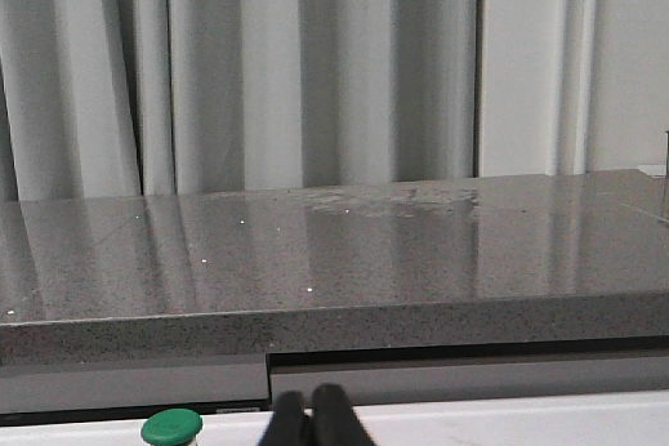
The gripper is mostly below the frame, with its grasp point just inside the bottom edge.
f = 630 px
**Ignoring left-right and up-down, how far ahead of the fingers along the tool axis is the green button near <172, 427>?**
0.242 meters

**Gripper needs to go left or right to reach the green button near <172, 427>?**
left

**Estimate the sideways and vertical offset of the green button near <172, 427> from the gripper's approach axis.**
0.088 meters left, then 0.167 meters down

